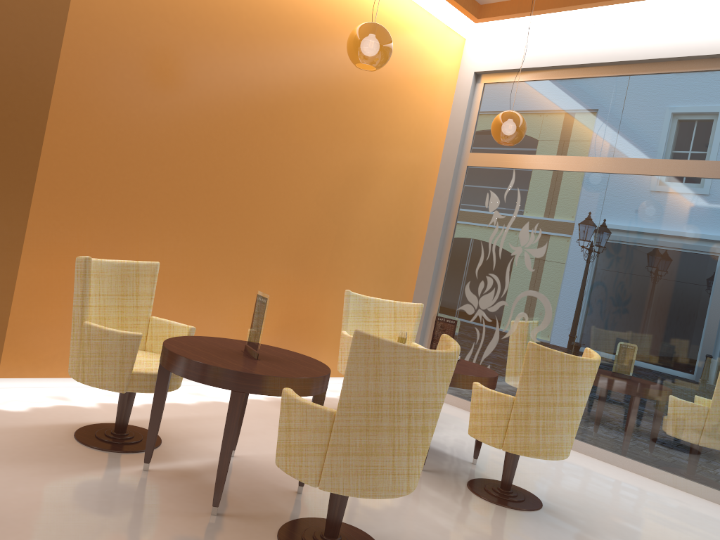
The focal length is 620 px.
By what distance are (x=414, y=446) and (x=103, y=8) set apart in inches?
134

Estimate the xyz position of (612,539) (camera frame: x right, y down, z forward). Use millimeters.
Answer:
(1447, 1543, 3568)

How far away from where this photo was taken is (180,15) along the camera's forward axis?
14.5ft

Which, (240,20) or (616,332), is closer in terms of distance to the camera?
(240,20)

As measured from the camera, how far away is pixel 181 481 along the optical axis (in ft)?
10.4

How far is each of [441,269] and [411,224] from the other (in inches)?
23.2

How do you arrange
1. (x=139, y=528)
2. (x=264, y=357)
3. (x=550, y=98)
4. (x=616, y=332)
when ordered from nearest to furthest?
(x=139, y=528), (x=264, y=357), (x=616, y=332), (x=550, y=98)

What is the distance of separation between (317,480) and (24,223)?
2.64 metres

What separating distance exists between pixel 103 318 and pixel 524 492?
287 cm

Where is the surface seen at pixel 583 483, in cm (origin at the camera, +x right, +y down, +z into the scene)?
(165, 157, 458)

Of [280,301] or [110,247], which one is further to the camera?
[280,301]

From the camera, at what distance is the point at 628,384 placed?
5304 mm

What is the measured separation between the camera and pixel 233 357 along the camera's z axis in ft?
10.2

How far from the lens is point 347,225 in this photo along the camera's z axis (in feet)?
19.5

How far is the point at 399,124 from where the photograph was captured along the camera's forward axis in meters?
6.25

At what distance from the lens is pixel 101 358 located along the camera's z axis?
3.25 meters

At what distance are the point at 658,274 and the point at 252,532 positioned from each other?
13.3ft

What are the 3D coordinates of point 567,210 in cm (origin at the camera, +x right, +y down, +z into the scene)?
(195, -56, 586)

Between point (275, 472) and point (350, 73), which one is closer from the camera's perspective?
point (275, 472)

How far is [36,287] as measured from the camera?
158 inches

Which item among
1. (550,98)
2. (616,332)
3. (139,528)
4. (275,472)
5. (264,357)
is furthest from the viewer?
(550,98)

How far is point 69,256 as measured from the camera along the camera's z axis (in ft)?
13.5

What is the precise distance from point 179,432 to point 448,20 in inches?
190
